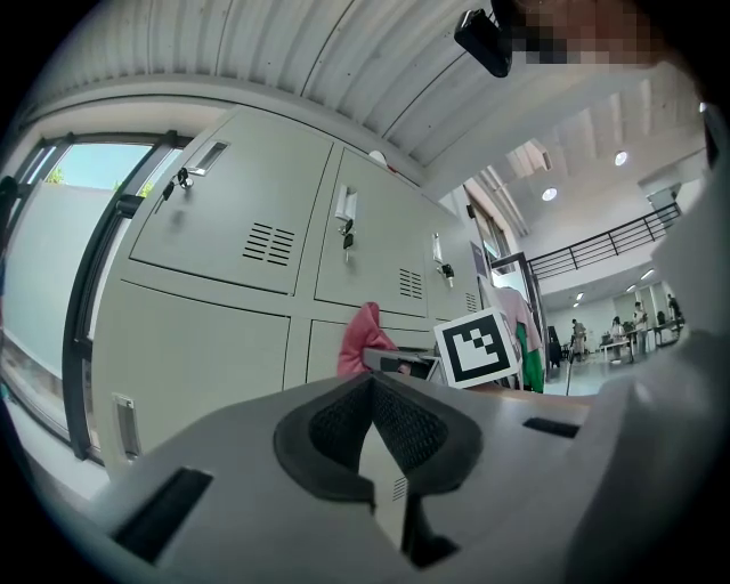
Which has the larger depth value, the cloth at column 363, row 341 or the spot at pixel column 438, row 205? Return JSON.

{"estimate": "spot at pixel column 438, row 205"}

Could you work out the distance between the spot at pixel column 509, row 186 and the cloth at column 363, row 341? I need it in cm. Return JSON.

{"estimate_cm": 514.5}

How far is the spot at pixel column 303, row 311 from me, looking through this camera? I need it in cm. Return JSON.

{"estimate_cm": 24.4}

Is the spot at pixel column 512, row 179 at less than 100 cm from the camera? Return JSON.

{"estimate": false}

